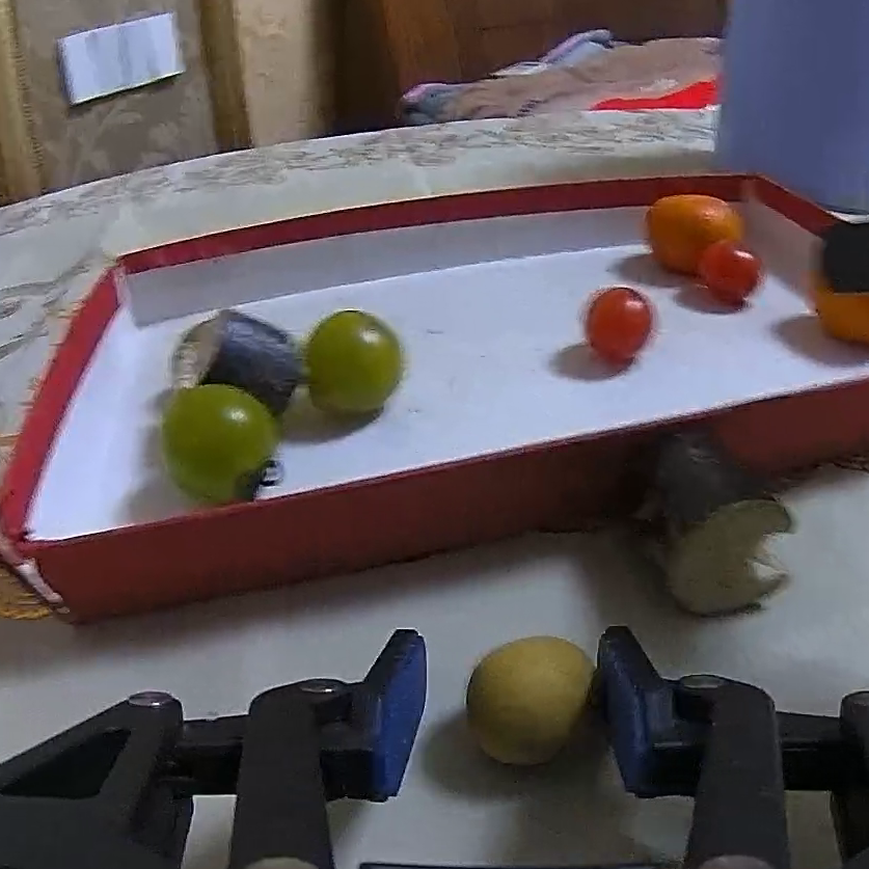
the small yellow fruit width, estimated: 2.2 cm
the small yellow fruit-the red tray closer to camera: the small yellow fruit
